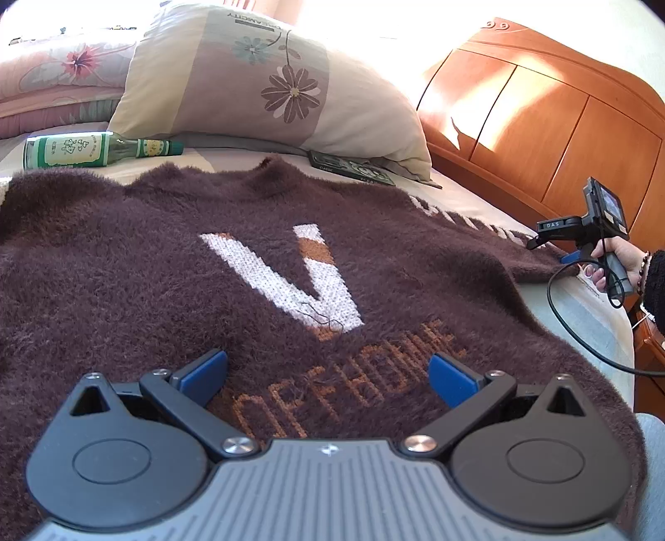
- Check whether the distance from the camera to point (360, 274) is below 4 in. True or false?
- False
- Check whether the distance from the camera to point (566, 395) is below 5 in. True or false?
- True
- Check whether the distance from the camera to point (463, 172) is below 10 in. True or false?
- False
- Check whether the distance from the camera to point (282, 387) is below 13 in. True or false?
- True
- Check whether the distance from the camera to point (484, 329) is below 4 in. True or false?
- False
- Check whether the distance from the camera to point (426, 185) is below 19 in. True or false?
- False
